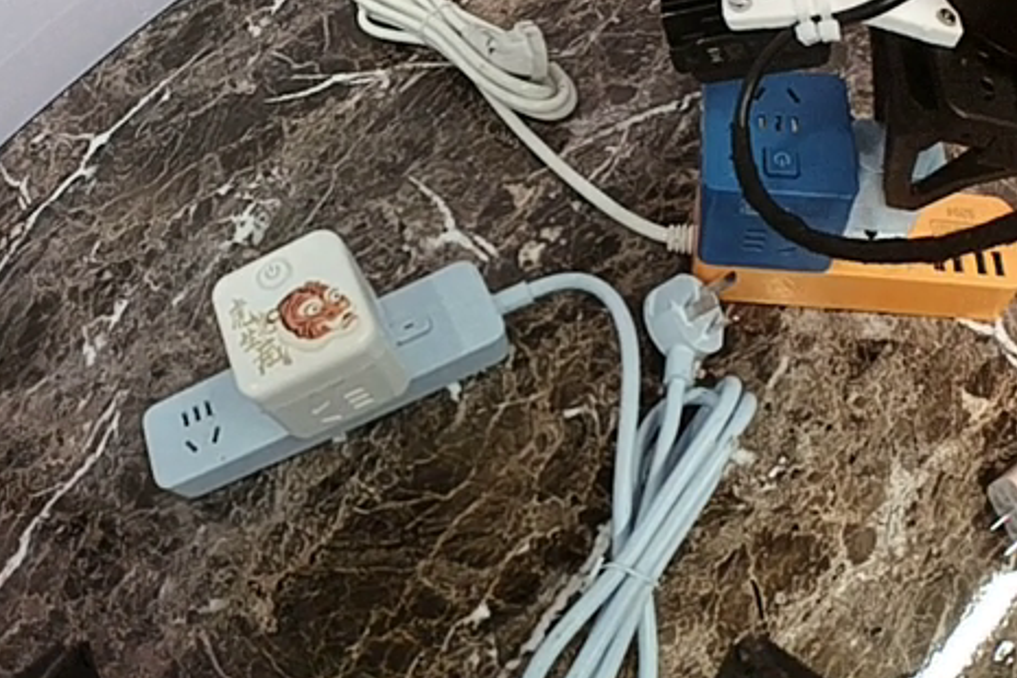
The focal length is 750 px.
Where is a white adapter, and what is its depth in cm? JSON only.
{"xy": [313, 351], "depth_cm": 26.6}
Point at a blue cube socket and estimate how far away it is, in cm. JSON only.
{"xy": [803, 136], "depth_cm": 24.5}
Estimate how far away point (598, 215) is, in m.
0.358
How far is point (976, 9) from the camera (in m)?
0.159
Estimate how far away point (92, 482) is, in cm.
36.6
